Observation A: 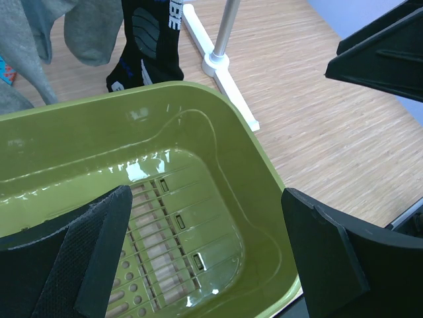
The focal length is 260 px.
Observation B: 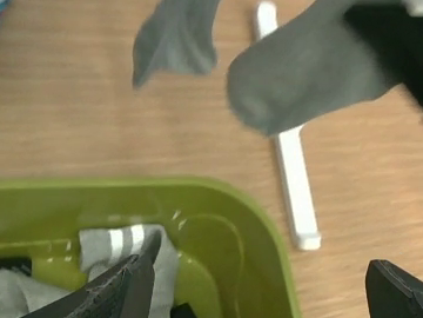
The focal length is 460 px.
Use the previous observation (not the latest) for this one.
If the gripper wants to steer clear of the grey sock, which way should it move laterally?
right
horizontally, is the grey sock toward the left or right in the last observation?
right
